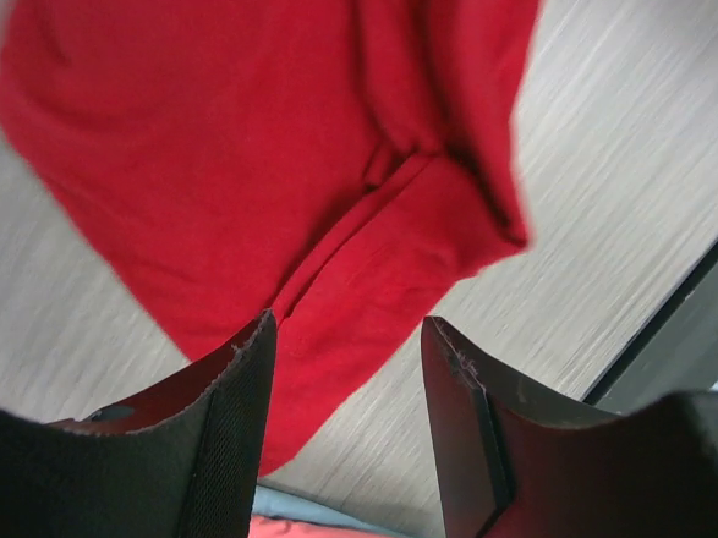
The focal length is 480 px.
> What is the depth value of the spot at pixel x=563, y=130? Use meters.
0.31
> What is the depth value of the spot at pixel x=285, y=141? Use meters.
0.27
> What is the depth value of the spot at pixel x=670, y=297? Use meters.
0.40
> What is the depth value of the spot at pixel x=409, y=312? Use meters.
0.32
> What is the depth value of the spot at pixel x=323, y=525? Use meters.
0.37
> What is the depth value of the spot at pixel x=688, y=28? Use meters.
0.31
